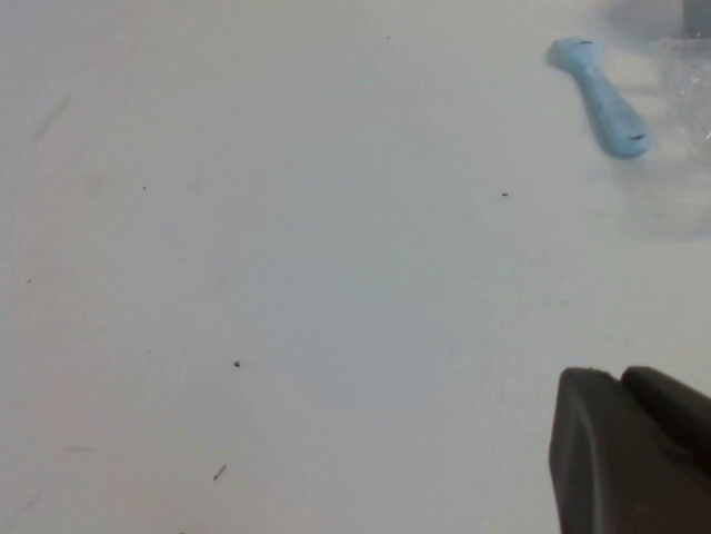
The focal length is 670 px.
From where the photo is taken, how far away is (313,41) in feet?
1.773

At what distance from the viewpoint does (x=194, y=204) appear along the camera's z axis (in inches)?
15.23

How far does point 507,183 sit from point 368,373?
0.471 feet

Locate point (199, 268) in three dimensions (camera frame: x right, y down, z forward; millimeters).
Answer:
(-82, -2, 348)

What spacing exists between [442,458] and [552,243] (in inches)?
5.05

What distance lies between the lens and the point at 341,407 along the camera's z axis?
28.0cm

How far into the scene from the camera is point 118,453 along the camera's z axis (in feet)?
0.902

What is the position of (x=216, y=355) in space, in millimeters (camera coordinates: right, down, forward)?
(-64, 37, 307)

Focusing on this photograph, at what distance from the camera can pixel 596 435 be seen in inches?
3.55

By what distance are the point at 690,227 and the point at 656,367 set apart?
8.9cm

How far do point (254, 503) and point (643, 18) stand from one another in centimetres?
43.3

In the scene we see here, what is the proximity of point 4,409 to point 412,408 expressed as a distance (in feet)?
0.584

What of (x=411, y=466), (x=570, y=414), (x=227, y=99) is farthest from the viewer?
(x=227, y=99)

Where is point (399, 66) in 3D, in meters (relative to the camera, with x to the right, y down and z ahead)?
(0.030, -0.148, 0.486)

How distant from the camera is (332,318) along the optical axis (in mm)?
313

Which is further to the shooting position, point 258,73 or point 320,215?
point 258,73

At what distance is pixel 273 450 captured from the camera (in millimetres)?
269

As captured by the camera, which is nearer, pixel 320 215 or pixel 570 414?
pixel 570 414

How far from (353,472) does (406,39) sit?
36.7cm

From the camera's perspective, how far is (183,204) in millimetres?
388

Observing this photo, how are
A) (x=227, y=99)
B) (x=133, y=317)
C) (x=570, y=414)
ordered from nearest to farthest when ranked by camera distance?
1. (x=570, y=414)
2. (x=133, y=317)
3. (x=227, y=99)

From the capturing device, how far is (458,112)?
1.395 feet

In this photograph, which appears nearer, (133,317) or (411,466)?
(411,466)
